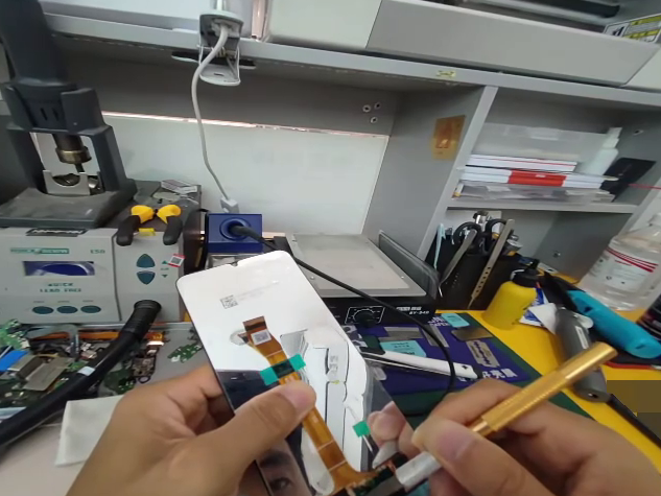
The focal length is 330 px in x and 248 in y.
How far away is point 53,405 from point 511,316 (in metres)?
0.441

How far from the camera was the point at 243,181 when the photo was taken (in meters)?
0.525

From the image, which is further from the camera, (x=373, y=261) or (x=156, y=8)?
(x=373, y=261)

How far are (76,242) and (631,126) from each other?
2.362 ft

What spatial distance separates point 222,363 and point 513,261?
14.77 inches

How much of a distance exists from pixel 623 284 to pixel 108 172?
0.654 meters

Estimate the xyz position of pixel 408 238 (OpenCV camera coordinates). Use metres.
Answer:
(0.108, -0.020, 0.494)

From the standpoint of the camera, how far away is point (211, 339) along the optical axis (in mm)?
173

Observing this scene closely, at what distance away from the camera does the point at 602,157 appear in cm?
52.4

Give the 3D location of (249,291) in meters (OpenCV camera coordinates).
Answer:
(-0.048, 0.033, 0.194)

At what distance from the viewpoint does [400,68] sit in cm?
30.3

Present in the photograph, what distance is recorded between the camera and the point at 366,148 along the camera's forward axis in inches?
21.02

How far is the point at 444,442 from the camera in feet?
0.481

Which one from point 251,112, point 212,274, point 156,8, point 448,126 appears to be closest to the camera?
point 212,274

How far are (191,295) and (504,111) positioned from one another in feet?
1.775

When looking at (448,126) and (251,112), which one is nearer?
(448,126)

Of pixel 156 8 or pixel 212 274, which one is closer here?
pixel 212 274

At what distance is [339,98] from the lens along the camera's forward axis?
454mm

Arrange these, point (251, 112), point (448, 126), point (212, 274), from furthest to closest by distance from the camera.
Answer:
1. point (251, 112)
2. point (448, 126)
3. point (212, 274)

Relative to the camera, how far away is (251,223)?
41.4 cm

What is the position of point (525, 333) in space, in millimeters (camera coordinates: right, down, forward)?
(223, 130, 432)

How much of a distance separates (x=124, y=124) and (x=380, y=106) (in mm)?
372

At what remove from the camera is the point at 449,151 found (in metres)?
0.398
